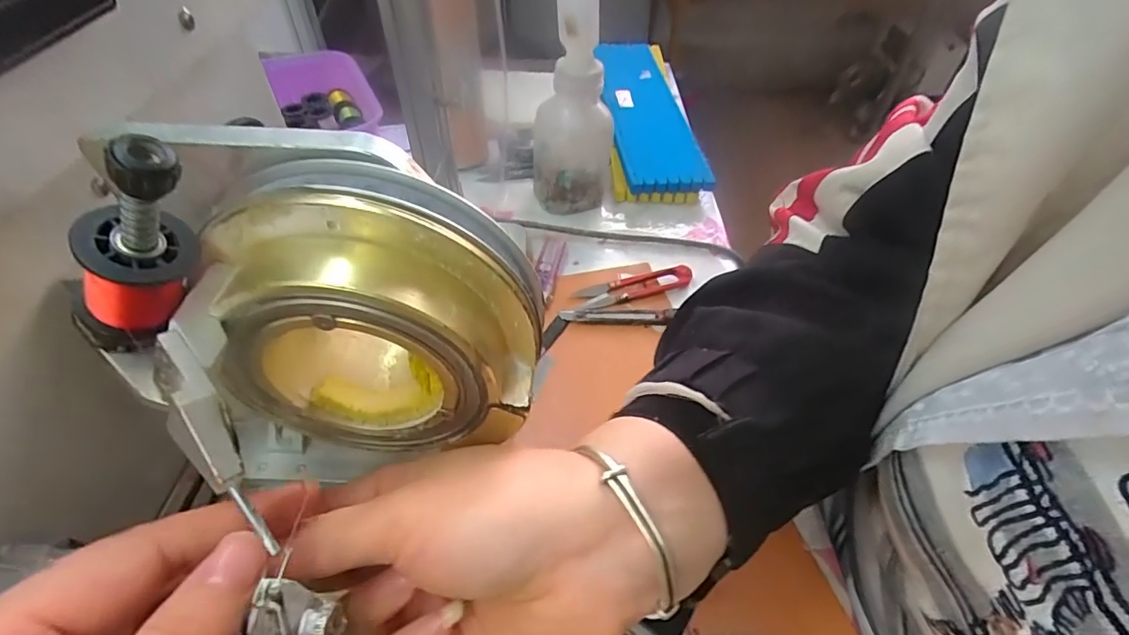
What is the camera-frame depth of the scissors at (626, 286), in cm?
41.1
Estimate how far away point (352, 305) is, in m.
0.158
